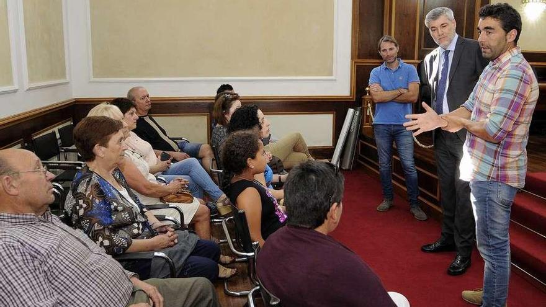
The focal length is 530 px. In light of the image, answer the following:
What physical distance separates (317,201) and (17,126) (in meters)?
3.28

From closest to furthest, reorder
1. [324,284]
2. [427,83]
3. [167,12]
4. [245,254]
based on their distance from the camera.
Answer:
[324,284] < [245,254] < [427,83] < [167,12]

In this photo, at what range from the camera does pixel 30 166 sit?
1940mm

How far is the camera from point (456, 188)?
345 centimetres

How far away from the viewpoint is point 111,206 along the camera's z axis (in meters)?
2.50

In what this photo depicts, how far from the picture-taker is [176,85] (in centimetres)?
645

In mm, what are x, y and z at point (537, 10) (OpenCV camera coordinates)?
(3889, -2111, 7879)

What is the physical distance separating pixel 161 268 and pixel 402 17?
4835 mm

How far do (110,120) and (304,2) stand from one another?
4.33 metres

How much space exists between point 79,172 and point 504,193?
6.61ft

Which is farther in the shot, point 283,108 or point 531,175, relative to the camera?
point 283,108

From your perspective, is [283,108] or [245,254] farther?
[283,108]

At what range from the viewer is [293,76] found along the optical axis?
6664 millimetres

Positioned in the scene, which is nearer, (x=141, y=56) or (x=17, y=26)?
(x=17, y=26)

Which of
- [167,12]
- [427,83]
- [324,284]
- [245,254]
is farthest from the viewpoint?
[167,12]

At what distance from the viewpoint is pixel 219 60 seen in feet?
21.3

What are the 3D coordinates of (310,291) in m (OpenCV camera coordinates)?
(0.11, 0.40, 1.54)

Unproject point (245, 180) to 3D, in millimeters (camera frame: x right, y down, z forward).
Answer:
(-140, 138, 2709)

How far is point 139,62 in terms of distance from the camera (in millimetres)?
6336

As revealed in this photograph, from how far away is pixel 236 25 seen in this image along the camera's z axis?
6434 millimetres

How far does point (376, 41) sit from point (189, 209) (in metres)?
4.03

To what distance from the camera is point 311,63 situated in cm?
666

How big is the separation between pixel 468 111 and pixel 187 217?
1.77 m
